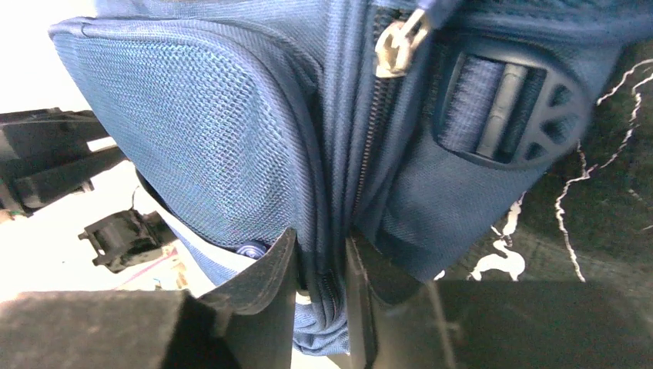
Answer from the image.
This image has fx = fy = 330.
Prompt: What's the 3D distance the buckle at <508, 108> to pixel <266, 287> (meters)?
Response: Looks like 0.084 m.

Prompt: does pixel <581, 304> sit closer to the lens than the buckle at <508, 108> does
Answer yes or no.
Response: yes

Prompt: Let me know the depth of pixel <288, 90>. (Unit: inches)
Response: I'd say 4.0 in.

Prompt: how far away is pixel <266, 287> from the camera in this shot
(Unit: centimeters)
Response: The depth is 8.2 cm.

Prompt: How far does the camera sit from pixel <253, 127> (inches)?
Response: Roughly 4.3 in from the viewpoint.

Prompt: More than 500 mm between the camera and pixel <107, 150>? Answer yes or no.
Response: no

